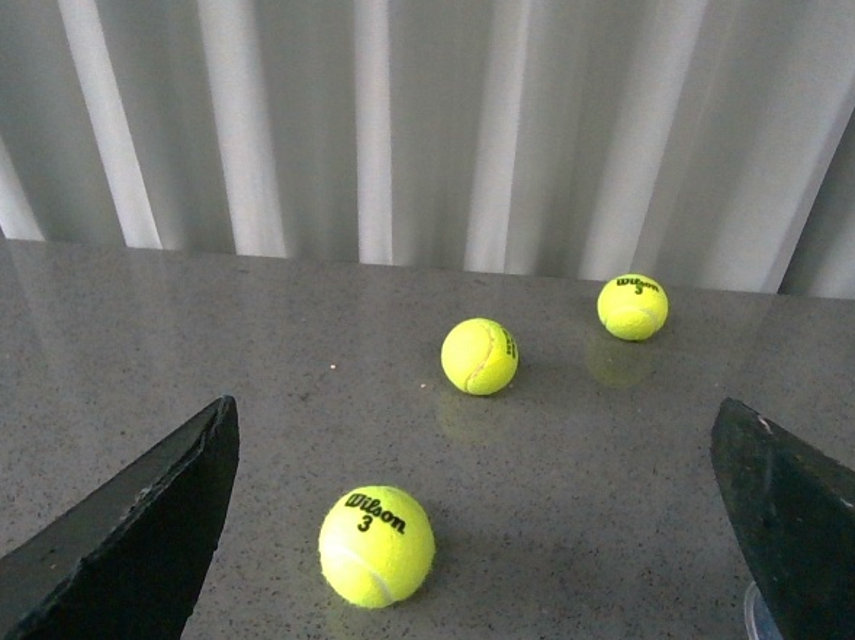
how much left or right till im lined up with the tennis ball at (378, 539)
Use m. Format: JSON Count right as positive.
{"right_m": -0.031}
According to the camera on the gripper, do we move up or down to point at the tennis ball at (378, 539)? Format: JSON
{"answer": "down"}
Would moving the gripper 0.2 meters in its pointing direction leave it still before the tennis ball at (378, 539)? Format: JSON
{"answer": false}
